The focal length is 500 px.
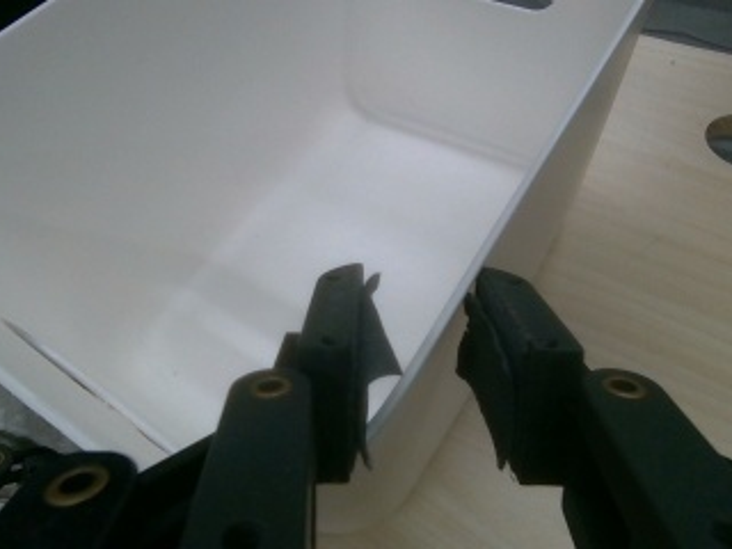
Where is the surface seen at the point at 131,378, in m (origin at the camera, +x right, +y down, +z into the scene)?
(-0.119, 0.053, 0.254)

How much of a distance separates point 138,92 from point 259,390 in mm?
220

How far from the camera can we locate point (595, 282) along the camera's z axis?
0.858 feet

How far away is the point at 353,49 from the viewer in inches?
12.28

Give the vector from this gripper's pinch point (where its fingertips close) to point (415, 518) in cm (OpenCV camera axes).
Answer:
(1.0, 9.7, 9.8)

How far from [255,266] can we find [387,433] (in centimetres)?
20.6

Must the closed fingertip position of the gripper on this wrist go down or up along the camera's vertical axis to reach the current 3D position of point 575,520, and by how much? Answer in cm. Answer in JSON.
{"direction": "down", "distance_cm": 2.8}

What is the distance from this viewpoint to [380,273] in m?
0.272

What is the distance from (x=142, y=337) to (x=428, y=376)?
0.209 meters

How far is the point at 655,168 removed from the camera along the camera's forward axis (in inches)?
11.72

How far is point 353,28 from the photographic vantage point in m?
0.302

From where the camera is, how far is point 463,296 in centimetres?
9.7

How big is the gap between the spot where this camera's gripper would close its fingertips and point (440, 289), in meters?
0.154

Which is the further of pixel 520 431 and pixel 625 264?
pixel 625 264

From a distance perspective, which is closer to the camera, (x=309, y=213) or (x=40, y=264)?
(x=40, y=264)

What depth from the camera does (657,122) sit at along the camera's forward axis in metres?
0.316

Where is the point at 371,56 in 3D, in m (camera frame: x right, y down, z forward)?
(0.004, -0.136, 0.309)

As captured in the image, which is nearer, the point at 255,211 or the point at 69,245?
the point at 69,245

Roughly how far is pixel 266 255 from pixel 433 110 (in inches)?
5.40

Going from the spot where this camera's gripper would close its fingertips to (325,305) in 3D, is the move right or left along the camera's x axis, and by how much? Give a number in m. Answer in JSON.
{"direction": "left", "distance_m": 0.018}

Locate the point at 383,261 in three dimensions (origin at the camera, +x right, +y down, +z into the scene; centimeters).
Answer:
(1.0, -0.7, 27.7)

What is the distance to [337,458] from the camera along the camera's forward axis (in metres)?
0.074

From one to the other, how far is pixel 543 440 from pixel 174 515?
52 mm

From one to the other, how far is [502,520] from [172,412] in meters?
0.160

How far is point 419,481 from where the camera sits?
21.7 cm

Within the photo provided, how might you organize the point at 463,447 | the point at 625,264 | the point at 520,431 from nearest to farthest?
the point at 520,431 → the point at 463,447 → the point at 625,264

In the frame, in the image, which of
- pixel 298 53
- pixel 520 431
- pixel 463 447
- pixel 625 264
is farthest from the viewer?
pixel 298 53
